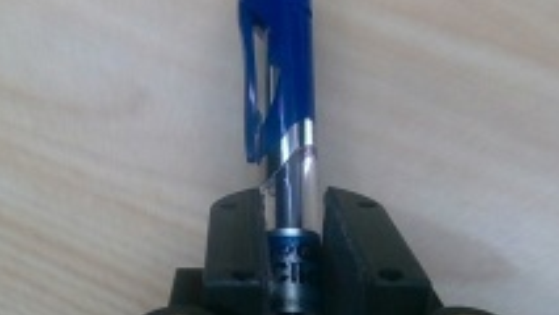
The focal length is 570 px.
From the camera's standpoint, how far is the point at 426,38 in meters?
0.149

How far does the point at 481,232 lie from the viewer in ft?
0.427

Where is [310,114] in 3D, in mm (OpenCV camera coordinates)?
(5, -7, 103)

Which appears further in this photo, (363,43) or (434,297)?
(363,43)

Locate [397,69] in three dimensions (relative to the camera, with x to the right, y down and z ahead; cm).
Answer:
(2.9, -2.1, 14.5)

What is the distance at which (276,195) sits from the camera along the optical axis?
3.88 inches

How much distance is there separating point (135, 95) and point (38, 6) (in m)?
0.038

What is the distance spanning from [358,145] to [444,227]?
0.089 ft

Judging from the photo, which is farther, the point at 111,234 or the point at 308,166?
the point at 111,234

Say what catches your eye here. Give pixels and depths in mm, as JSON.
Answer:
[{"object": "blue pen", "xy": [282, 59], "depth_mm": 105}]

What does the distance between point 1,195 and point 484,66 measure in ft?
0.396

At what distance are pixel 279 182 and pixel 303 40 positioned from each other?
0.027 m

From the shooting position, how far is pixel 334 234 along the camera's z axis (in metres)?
0.091

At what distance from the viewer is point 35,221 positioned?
0.418 feet

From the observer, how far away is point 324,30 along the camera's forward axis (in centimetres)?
14.9

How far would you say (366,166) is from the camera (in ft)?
0.444

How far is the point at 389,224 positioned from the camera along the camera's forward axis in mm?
91

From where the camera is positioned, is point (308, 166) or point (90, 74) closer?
point (308, 166)
